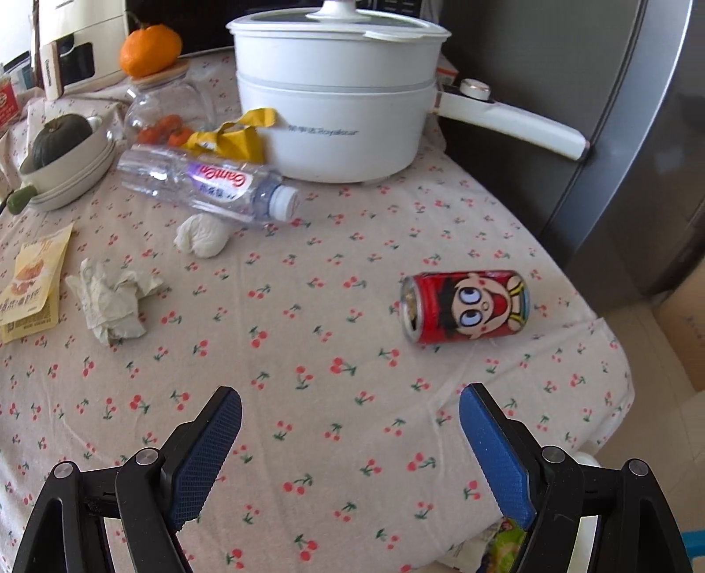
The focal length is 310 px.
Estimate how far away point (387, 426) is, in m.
0.19
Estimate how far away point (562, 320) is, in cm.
24.0
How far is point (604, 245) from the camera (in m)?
0.36
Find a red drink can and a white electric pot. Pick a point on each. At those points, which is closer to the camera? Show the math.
Red drink can: at (444, 307), depth ≈ 19.3 cm
White electric pot: at (348, 78), depth ≈ 22.0 cm
Compare the depths: 19.3 < 22.0
Closer: red drink can
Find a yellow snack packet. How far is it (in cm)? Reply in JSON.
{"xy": [243, 144], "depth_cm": 26.9}
